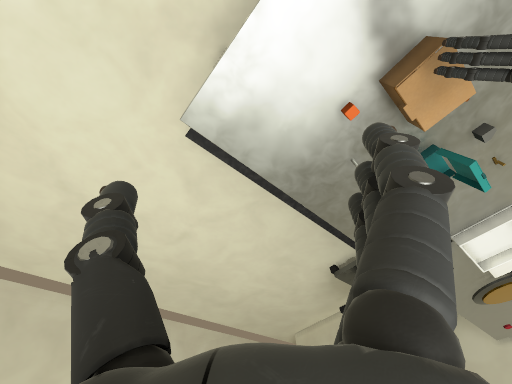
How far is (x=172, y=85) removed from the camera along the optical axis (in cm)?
120.3

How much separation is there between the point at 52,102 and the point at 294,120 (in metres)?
1.39

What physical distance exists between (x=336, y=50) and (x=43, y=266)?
2.81m

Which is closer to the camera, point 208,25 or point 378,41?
point 378,41

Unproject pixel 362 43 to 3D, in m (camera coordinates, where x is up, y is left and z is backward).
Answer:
(0.331, -0.237, -0.495)

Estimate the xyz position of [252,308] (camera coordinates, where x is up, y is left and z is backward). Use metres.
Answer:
(-1.492, 0.045, -2.847)

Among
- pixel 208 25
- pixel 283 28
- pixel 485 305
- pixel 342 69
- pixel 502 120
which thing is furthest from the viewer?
pixel 485 305

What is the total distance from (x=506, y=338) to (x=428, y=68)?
274.0 cm

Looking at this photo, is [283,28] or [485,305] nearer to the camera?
[283,28]

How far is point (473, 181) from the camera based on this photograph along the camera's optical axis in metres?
0.66

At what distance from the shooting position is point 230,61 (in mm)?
497

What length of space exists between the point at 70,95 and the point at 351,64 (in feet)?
4.63

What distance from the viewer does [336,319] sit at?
121.05 inches

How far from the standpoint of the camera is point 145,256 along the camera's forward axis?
6.753ft

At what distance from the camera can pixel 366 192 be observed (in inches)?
4.51

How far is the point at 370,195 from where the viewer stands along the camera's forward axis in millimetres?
107

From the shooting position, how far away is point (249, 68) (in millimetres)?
508

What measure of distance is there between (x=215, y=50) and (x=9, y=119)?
1222 millimetres

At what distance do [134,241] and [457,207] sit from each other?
1.11 meters

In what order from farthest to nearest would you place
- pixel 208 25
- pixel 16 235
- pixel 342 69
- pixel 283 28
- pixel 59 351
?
pixel 59 351
pixel 16 235
pixel 208 25
pixel 342 69
pixel 283 28

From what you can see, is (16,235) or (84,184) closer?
(84,184)

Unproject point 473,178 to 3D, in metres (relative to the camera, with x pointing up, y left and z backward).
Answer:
(0.040, -0.637, -0.651)

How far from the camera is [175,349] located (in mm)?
2695
